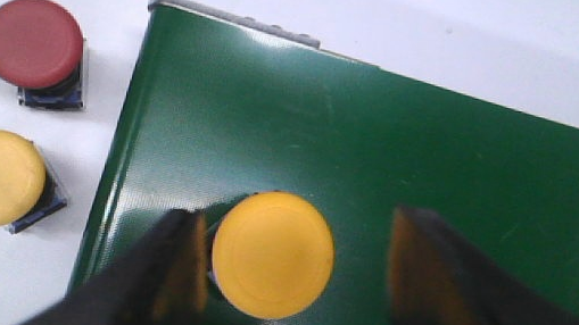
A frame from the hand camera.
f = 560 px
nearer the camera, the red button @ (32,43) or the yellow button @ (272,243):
The yellow button.
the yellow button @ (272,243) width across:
4.0 centimeters.
